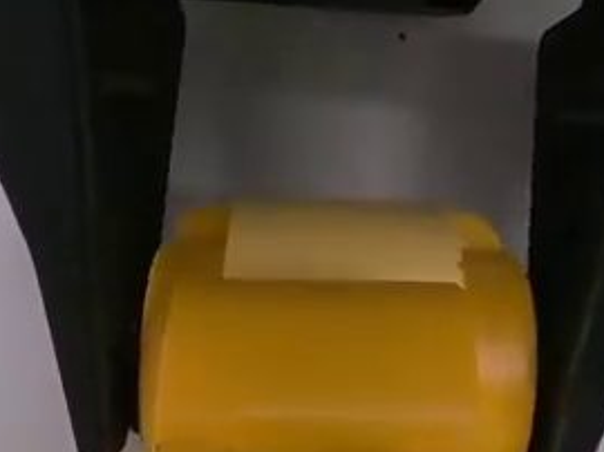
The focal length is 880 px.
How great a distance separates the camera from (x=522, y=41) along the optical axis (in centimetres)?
17.0

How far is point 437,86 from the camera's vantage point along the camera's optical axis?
167 millimetres

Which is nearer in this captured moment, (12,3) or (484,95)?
(12,3)

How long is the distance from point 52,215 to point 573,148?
0.231 feet

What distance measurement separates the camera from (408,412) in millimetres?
86

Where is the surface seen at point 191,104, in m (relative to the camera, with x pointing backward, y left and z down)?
(-0.166, 0.021, -0.023)

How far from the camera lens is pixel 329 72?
0.550 ft

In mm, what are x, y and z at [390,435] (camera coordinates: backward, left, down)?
(-85, -9, 21)

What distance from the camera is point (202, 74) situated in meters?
0.167

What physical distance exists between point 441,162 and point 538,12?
0.119ft

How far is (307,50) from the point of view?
0.169 m

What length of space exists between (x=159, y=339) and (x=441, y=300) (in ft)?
0.102

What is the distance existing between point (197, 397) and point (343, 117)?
89 mm

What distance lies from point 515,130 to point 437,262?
2.72 inches

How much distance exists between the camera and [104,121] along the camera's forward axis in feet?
0.361

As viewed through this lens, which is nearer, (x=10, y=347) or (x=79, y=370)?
(x=79, y=370)

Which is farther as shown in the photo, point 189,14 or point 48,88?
point 189,14

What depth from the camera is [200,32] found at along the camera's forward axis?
0.170m

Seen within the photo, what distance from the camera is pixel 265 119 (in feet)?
0.541

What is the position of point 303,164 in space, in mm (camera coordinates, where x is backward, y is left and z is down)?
(-162, 0, -11)
